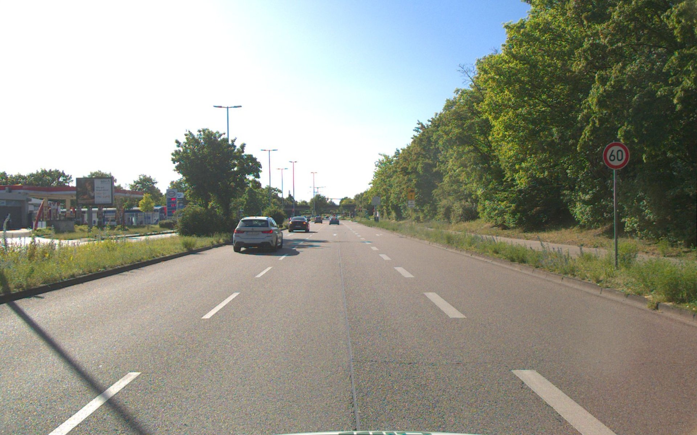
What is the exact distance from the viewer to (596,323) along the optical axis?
27.5ft

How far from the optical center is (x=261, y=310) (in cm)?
969

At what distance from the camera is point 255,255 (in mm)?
23699

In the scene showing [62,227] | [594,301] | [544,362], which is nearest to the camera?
[544,362]

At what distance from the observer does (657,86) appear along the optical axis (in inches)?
707

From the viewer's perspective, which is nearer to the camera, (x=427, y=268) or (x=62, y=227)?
(x=427, y=268)

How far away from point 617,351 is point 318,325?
383 cm

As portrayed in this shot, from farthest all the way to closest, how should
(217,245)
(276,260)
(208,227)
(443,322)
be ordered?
(208,227)
(217,245)
(276,260)
(443,322)

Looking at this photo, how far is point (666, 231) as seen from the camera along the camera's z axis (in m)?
18.1

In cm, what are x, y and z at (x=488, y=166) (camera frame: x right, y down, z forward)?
(858, -288, 3745)

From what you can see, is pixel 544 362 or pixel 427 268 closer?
pixel 544 362

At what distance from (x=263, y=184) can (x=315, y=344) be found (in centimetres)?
3788

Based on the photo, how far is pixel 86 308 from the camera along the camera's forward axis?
9.61 meters

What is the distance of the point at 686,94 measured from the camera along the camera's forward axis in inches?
583

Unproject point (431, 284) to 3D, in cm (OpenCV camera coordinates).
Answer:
(177, 153, 1336)

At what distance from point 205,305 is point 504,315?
507cm

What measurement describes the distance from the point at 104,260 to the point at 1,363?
1060cm

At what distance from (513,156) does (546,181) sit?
4.22 meters

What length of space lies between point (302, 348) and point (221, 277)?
8400 mm

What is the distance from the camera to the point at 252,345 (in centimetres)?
698

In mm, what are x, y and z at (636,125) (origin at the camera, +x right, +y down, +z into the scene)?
(7507, -2243, 15580)

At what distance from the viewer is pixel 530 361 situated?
622 cm

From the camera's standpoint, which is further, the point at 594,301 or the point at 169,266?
the point at 169,266
